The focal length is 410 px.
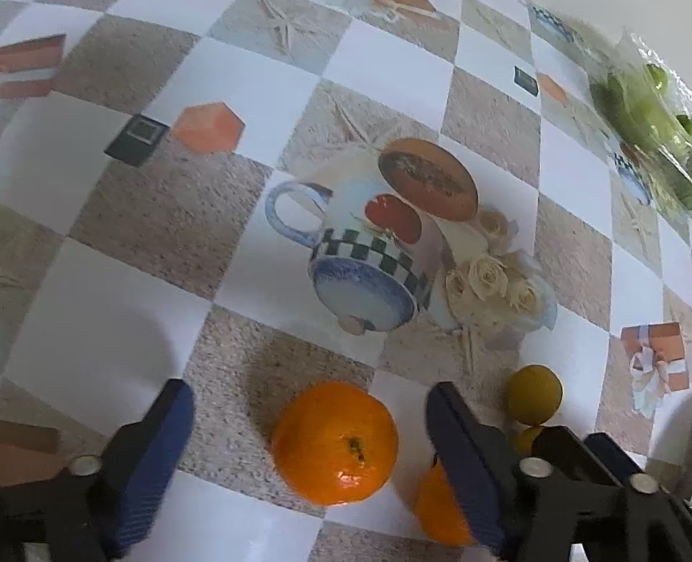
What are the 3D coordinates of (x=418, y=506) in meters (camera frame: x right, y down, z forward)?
(0.028, 0.082, 0.130)

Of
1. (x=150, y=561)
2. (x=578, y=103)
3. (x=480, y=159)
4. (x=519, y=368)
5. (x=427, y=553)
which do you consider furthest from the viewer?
(x=578, y=103)

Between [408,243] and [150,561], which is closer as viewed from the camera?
[150,561]

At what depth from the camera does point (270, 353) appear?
0.144m

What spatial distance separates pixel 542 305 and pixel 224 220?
0.155m

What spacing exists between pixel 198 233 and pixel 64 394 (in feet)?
0.265

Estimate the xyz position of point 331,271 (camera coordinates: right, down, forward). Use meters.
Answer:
(-0.006, -0.004, 0.160)

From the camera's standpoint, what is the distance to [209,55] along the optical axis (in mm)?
172

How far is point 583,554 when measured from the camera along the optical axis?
0.157 meters

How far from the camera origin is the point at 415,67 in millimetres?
209

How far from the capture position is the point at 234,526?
0.122 m

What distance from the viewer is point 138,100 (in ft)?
0.510

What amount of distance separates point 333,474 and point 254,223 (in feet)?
0.322

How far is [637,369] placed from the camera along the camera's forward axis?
7.86 inches

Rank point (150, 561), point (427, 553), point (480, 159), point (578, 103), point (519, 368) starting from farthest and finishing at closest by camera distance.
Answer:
1. point (578, 103)
2. point (480, 159)
3. point (519, 368)
4. point (427, 553)
5. point (150, 561)

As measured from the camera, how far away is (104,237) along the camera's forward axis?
0.137 m

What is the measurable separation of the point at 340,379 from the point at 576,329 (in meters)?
0.133

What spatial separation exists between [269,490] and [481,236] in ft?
0.473

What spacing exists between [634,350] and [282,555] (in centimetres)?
22.4

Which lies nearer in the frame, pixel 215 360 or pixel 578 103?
pixel 215 360

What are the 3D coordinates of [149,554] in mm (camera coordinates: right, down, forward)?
(-67, 99, 109)

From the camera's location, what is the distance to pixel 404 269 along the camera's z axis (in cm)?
16.9

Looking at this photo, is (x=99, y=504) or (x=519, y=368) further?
(x=519, y=368)
